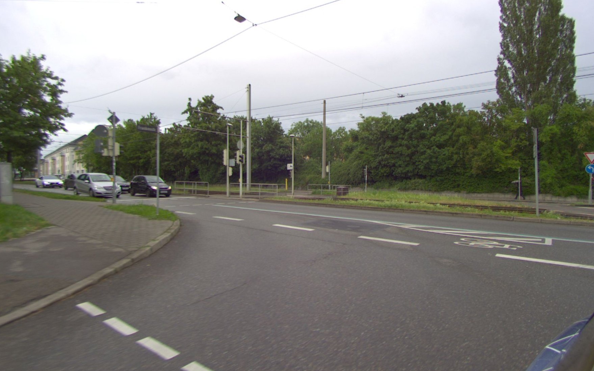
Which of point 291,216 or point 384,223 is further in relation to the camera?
point 291,216

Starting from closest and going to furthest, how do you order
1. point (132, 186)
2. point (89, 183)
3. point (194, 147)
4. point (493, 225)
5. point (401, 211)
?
point (493, 225), point (401, 211), point (89, 183), point (132, 186), point (194, 147)

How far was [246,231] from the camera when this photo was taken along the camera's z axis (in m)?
9.04

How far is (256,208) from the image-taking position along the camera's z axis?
50.1 ft

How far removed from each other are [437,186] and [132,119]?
144 feet

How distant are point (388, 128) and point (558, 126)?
15869 mm

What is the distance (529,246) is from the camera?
7452mm

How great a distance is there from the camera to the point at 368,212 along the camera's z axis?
14.0 metres

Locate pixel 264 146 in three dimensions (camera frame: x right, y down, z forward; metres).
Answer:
(-4.92, -5.60, 50.33)

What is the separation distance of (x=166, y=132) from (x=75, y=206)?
121ft

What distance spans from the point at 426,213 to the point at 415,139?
26.9 metres

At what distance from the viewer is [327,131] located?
185ft

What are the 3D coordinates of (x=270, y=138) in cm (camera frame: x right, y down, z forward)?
(-422, -713, 5269)

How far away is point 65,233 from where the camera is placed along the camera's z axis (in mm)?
7348

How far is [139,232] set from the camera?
774 cm

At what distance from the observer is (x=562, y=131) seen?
3187cm

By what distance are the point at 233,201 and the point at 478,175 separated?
2775 centimetres

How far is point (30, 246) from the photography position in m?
6.07

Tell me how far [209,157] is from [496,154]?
108 ft

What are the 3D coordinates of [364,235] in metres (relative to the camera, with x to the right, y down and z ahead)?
(1.71, 1.22, 8.63)

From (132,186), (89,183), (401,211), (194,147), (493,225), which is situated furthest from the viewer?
(194,147)

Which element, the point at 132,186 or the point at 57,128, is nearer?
the point at 132,186

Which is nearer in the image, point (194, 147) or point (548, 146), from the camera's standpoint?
point (548, 146)
